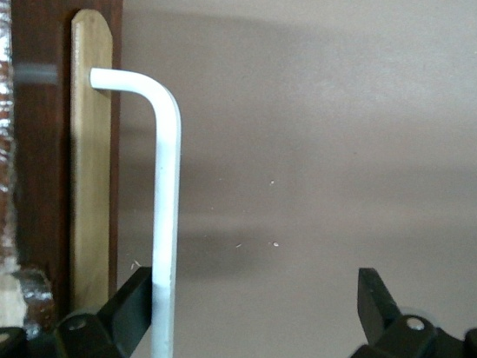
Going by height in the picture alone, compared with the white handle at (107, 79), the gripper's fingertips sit lower.
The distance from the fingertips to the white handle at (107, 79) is 4.6 inches.
